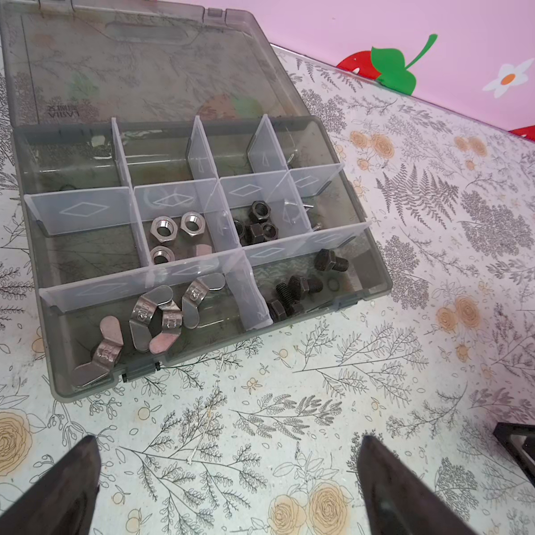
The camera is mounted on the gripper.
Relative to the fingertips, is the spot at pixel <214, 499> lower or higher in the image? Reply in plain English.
In the image, the spot at pixel <214, 499> appears lower than the fingertips.
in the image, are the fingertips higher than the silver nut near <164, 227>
No.
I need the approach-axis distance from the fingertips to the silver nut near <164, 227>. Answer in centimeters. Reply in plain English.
Still 21.3 cm.
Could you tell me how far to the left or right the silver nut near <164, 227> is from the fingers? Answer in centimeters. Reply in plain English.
Approximately 6.6 cm to the left.
